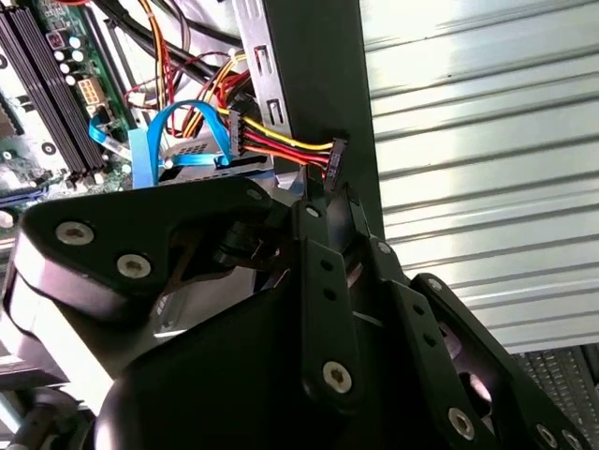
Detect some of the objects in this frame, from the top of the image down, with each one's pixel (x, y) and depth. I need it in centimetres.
- green motherboard: [52, 17], 28.3 cm
- multicolored wire cable: [165, 74], 25.0 cm
- multicolored wire cable: [148, 104], 31.0 cm
- multicolored wire cable: [191, 125], 27.3 cm
- blue flat cable: [155, 129], 15.8 cm
- blue flat cable: [99, 137], 28.1 cm
- multicolored wire cable: [255, 142], 17.4 cm
- blue flat cable: [197, 159], 27.6 cm
- blue flat cable: [144, 169], 14.8 cm

